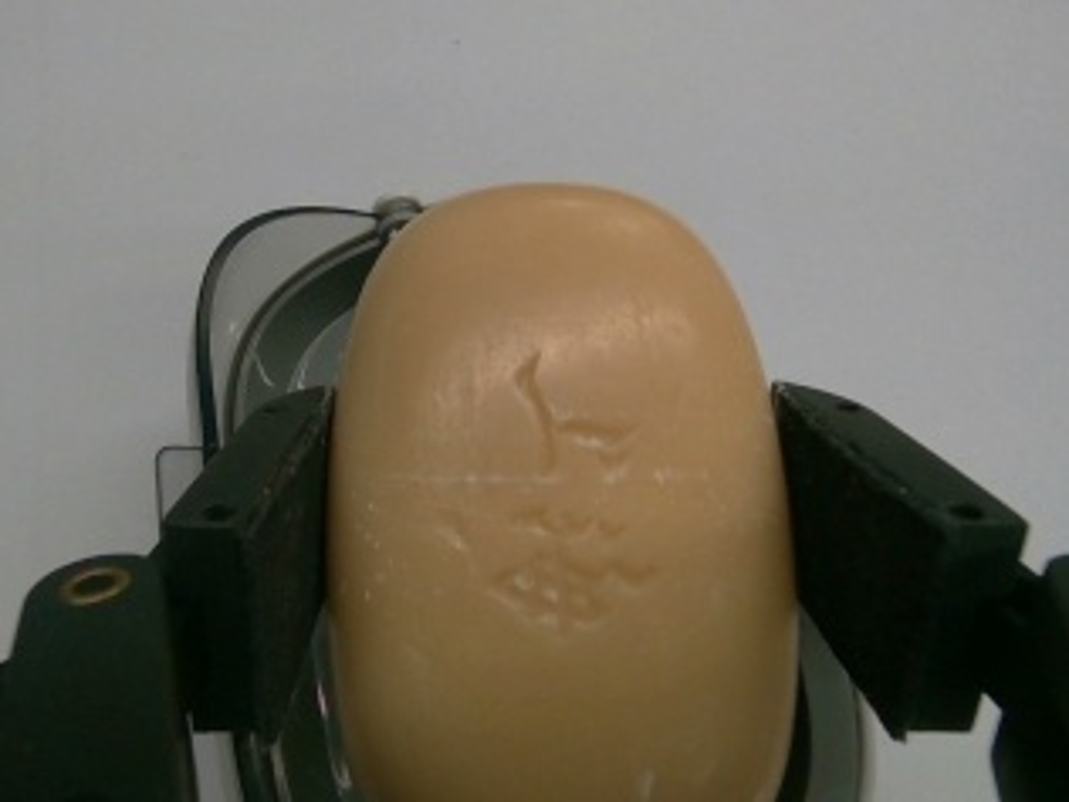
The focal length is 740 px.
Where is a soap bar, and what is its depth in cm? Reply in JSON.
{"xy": [566, 604], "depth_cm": 7.3}
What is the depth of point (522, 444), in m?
0.08
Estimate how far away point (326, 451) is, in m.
0.09
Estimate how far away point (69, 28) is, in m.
0.23
